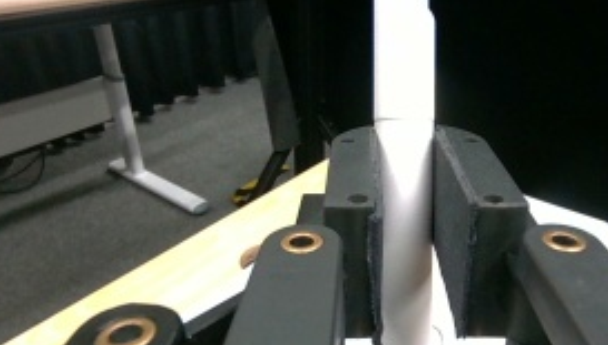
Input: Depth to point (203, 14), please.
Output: 2.56 m
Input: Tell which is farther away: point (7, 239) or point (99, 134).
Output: point (99, 134)
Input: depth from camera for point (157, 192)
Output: 1.81 m
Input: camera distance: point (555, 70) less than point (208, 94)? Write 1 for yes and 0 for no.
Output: 1
